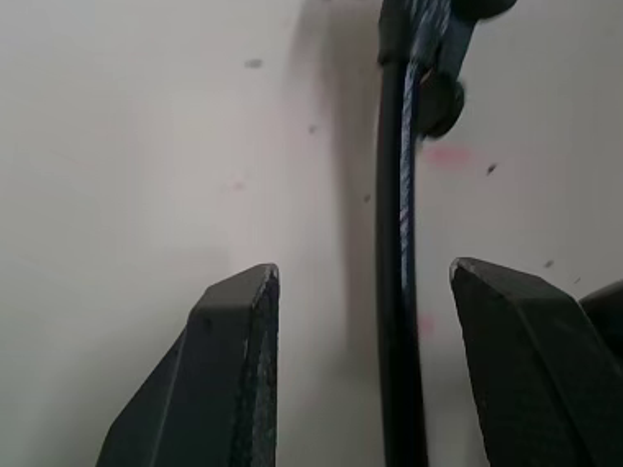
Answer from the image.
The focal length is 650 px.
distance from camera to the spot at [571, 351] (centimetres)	6.9
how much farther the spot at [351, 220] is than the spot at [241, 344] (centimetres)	5.0
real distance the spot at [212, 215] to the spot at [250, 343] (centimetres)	5.6
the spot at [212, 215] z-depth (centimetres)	12.5
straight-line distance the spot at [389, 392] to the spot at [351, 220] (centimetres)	3.3
